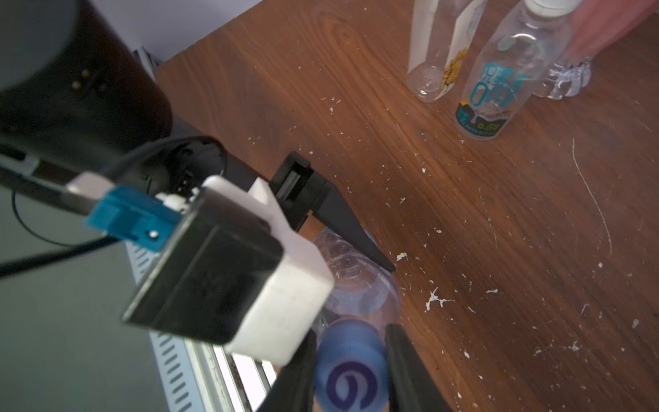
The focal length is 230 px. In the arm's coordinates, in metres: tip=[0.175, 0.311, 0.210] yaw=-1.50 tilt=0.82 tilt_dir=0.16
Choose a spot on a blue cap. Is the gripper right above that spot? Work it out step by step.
Blue cap: at (351, 373)
Spot straight below the gripper: (342, 339)
Error right in the image ≈ 0.005 m
Error up in the image ≈ -0.005 m
Image right, in the arm's axes = (cos(yaw), sin(yaw)) = (cos(-1.50), sin(-1.50)) = (0.071, -0.997)
Image up, in the arm's axes = (-sin(yaw), cos(yaw)) = (0.997, 0.071)
Move = error right × image right + error up × image up = 0.005 × (0.071, -0.997) + (-0.005) × (0.997, 0.071) = (-0.005, -0.005) m
New position = tip + move = (0.175, 0.311) + (-0.005, -0.005) = (0.170, 0.306) m
Distance to move = √((-0.005)² + (-0.005)²) = 0.007 m
Lined up (within 0.02 m)? 0.007 < 0.02, so yes
